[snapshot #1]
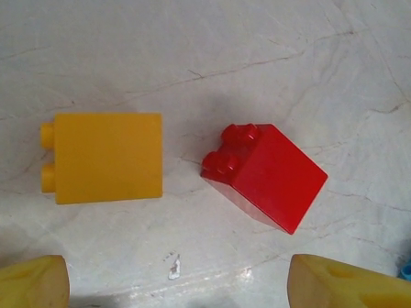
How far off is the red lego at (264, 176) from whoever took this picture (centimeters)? 15.2 cm
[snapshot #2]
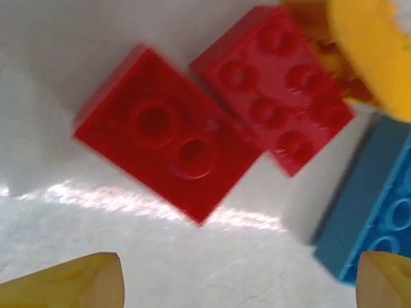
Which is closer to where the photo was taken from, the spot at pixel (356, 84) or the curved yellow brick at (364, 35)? The curved yellow brick at (364, 35)
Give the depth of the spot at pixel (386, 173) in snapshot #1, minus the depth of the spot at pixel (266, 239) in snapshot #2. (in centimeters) 4.8 cm
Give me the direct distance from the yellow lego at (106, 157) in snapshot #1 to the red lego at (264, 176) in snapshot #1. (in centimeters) 6.5 cm
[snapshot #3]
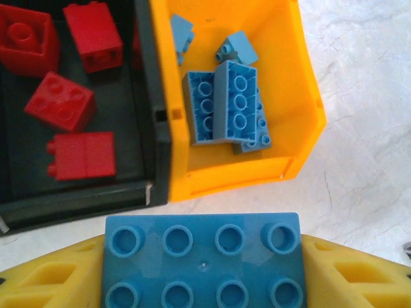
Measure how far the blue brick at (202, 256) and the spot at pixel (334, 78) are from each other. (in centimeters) 30.8 cm
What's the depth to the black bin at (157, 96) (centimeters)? 15.3 cm
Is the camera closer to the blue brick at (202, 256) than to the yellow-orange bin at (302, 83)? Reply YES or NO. YES
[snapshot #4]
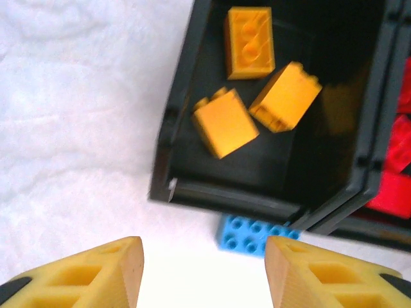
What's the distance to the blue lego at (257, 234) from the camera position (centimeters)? 19.7 cm
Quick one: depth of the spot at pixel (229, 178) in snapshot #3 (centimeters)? 20.0 cm
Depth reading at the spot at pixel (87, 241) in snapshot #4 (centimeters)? 20.0 cm
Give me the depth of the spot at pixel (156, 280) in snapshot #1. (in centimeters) 16.9 cm
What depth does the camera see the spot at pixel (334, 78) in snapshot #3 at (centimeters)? 30.7 cm
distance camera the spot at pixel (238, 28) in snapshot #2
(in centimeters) 13.8 cm
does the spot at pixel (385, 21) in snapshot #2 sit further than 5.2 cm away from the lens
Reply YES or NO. YES
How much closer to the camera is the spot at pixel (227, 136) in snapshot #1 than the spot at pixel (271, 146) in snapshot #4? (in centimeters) 4.7 cm
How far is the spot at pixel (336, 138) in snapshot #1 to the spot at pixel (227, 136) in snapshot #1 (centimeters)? 7.2 cm
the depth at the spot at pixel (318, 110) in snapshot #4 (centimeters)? 19.0 cm
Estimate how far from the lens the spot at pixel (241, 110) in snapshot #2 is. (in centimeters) 13.2 cm
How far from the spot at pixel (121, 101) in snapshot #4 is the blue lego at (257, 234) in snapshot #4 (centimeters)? 15.1 cm
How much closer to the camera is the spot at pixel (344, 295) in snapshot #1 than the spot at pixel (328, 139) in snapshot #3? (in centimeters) 22.0 cm
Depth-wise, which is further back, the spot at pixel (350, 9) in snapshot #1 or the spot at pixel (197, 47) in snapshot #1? The spot at pixel (350, 9) in snapshot #1
